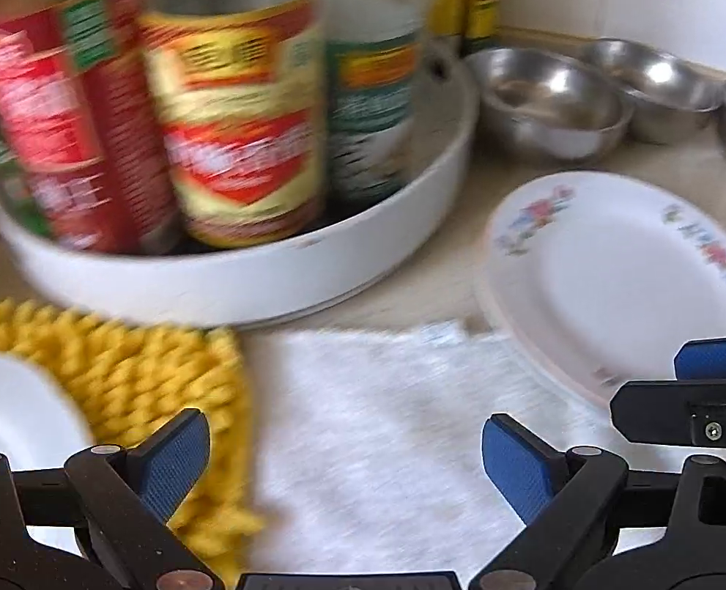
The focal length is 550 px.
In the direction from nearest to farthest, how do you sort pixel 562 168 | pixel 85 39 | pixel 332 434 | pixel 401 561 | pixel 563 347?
pixel 85 39, pixel 401 561, pixel 332 434, pixel 563 347, pixel 562 168

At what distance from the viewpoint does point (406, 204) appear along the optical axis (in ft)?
0.815

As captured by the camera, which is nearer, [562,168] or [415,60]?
[415,60]

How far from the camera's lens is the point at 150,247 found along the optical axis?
0.230m

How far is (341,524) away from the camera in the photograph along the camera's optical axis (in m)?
0.196

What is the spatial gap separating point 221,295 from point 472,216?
0.158 m

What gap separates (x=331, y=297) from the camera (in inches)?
10.19

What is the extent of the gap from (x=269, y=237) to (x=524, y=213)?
0.146 meters

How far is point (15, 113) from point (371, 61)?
0.481 feet

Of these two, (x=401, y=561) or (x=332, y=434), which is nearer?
(x=401, y=561)

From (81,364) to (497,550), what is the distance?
197 mm

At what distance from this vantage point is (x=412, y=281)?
28.5 cm

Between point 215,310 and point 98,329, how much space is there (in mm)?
63

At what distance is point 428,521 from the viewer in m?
0.198

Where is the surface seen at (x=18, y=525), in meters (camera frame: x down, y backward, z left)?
(0.035, -0.066, 0.052)

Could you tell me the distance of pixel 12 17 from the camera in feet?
0.434

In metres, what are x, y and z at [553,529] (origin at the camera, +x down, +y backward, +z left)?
(0.035, -0.073, -0.029)

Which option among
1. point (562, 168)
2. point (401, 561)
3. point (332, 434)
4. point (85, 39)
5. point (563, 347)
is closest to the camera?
point (85, 39)

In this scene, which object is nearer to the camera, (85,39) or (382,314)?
(85,39)

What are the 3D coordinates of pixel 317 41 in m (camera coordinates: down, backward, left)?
(-0.094, -0.187, 0.016)

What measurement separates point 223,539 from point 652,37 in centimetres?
51.4

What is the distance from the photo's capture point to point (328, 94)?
0.746 feet

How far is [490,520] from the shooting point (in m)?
0.198
